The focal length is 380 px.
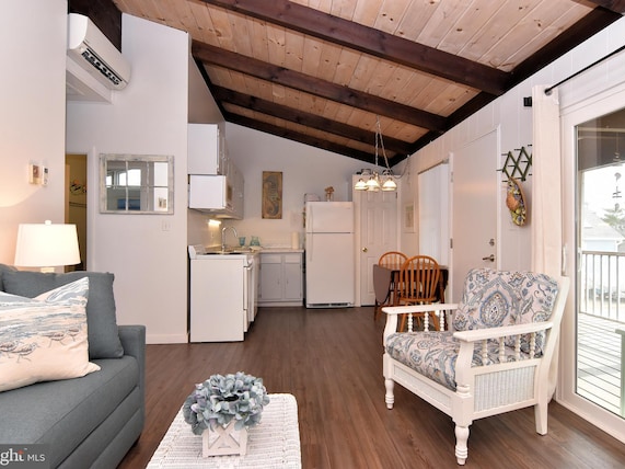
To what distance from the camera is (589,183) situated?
226 centimetres

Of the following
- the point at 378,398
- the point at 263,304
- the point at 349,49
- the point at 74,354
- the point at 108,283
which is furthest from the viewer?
the point at 263,304

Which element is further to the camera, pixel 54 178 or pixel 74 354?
pixel 54 178

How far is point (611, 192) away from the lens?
2106mm

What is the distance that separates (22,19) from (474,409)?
3335mm

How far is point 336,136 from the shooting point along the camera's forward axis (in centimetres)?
578

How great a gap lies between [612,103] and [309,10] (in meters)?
2.06

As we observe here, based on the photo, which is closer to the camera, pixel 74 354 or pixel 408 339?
pixel 74 354

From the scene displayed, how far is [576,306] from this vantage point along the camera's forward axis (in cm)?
236

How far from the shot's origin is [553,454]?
183cm

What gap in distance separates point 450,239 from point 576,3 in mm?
2405

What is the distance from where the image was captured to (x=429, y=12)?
8.17 feet

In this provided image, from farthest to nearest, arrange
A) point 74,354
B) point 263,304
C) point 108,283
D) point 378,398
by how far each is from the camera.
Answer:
point 263,304 → point 378,398 → point 108,283 → point 74,354

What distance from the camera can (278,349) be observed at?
3.62 metres

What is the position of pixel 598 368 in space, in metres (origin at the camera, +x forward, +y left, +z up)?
(2.20, -1.67, -0.79)

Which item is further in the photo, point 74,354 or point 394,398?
point 394,398

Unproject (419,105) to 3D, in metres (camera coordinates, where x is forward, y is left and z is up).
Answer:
(4.00, -1.13, 1.35)

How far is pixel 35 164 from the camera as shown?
2.52m

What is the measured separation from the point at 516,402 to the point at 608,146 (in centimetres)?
152

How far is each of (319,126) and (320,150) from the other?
1060mm

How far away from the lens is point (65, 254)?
2347 millimetres

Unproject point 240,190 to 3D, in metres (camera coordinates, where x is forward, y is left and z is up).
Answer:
(5.67, 1.05, 0.65)

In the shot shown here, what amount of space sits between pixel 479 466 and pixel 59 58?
3.59 meters
